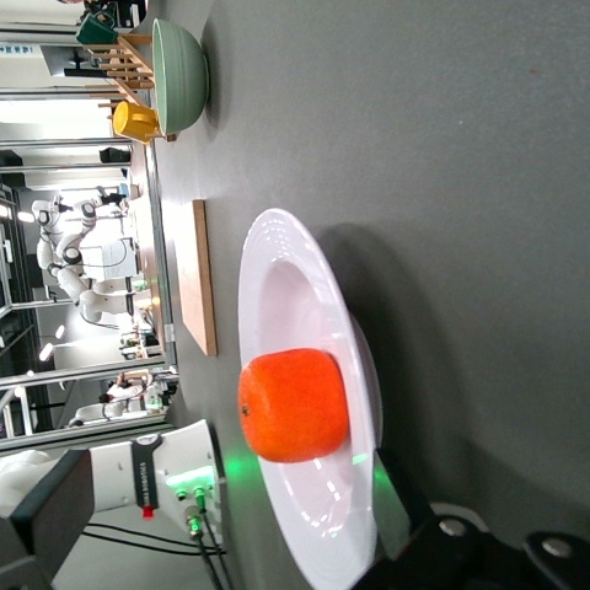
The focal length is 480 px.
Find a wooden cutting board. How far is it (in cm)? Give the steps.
Location: (192, 236)
Opposite edges: (188, 204), (200, 348)
Size in pixels = √((200 − 188)² + (348 − 204)²) = 144 px
Real size ≈ 24.0 cm
Depth = focal length × real size ÷ size in pixels = 480 × 24.0 ÷ 144 = 80.0 cm
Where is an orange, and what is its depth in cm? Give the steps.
Location: (293, 396)
Opposite edges: (281, 351), (303, 460)
Size in pixels = √((303 − 281)² + (460 − 351)²) = 111 px
Real size ≈ 6.1 cm
Depth = focal length × real size ÷ size in pixels = 480 × 6.1 ÷ 111 = 26.4 cm
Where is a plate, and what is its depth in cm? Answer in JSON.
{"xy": [293, 307], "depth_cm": 32.2}
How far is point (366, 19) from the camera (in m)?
0.218
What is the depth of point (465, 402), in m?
0.179
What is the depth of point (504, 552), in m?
0.102
